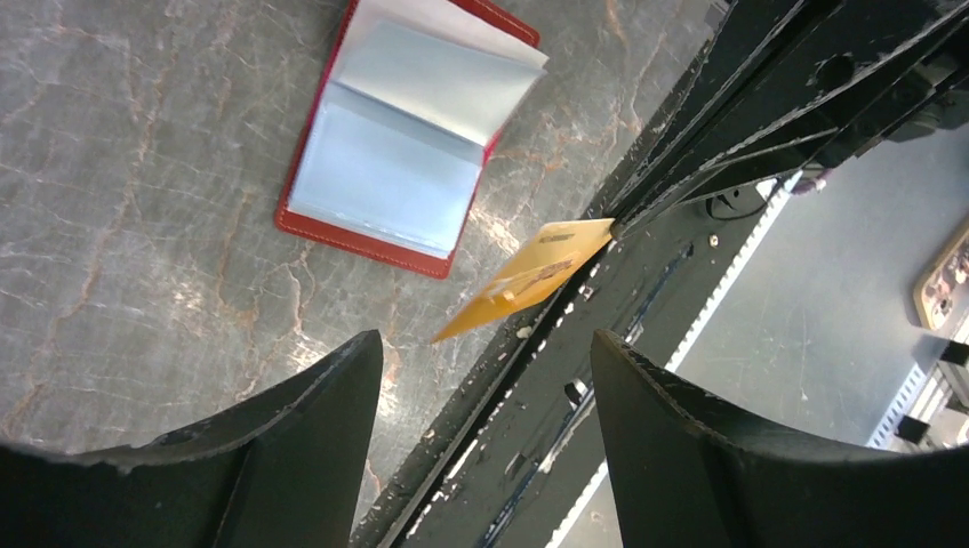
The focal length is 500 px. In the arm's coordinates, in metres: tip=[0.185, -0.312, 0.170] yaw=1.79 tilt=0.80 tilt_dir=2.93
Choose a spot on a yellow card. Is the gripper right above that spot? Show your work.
Yellow card: at (557, 251)
Spot straight below the gripper: (380, 265)
Gap right in the picture ≈ 0.024 m
Gap up in the picture ≈ 0.024 m
Picture right, in the arm's axes = (cos(yaw), sin(yaw)) = (cos(1.79), sin(1.79)) = (-0.217, 0.976)
Picture up, in the arm's axes = (-sin(yaw), cos(yaw)) = (-0.976, -0.217)
Move = gap right * picture right + gap up * picture up = 0.024 * (-0.217, 0.976) + 0.024 * (-0.976, -0.217) = (-0.029, 0.018) m
Goal = tip + move = (0.185, -0.312) + (-0.029, 0.018) = (0.156, -0.294) m
Distance to move = sqrt((-0.029)^2 + 0.018^2) = 0.034 m
Lined up (within 0.02 m)? 0.034 >= 0.02, so no
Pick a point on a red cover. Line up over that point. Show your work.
Red cover: at (294, 223)
Spot straight below the gripper: (380, 265)
Gap right in the picture ≈ -0.046 m
Gap up in the picture ≈ 0.027 m
Picture right, in the arm's axes = (cos(yaw), sin(yaw)) = (cos(1.79), sin(1.79)) = (-0.217, 0.976)
Picture up, in the arm's axes = (-sin(yaw), cos(yaw)) = (-0.976, -0.217)
Move = gap right * picture right + gap up * picture up = -0.046 * (-0.217, 0.976) + 0.027 * (-0.976, -0.217) = (-0.016, -0.051) m
Goal = tip + move = (0.185, -0.312) + (-0.016, -0.051) = (0.169, -0.363) m
Distance to move = sqrt((-0.016)^2 + (-0.051)^2) = 0.053 m
Lined up before the move (within 0.02 m)? 0.053 >= 0.02, so no
